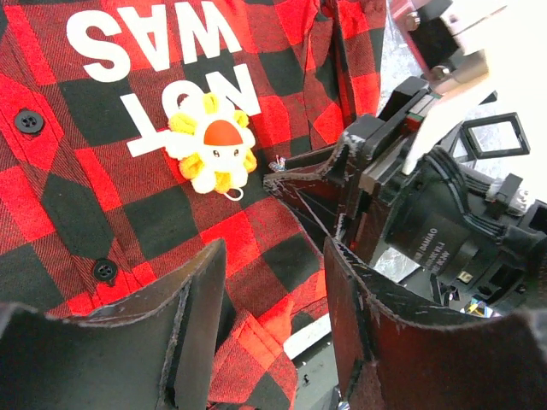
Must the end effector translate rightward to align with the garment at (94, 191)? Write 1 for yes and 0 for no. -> 0
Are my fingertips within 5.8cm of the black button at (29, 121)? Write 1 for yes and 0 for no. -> 0
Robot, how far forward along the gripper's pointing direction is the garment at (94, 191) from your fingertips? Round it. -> About 4cm, forward only.
